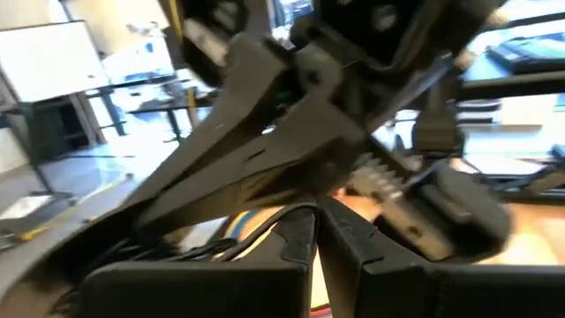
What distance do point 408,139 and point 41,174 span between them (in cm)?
351.3

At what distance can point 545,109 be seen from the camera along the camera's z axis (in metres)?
2.465

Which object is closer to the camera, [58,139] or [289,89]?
[289,89]

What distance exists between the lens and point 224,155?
0.111 metres

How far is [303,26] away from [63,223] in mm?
3092

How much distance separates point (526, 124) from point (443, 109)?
283.7 centimetres

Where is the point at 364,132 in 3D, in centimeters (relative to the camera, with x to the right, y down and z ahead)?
(2.9, -1.0, 10.4)

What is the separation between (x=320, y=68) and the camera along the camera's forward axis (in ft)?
0.382

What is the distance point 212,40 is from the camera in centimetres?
15.4

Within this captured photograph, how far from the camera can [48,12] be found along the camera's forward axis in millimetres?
3777

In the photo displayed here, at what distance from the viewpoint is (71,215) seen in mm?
2588

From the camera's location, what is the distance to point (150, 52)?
3.571 m

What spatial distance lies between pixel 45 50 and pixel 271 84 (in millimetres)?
4327

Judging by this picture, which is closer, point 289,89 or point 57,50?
point 289,89

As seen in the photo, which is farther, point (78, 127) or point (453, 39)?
point (78, 127)

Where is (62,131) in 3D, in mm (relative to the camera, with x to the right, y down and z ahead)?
(-3003, -412, 3803)

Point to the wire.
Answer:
[264,228]

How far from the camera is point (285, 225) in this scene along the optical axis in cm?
7.7
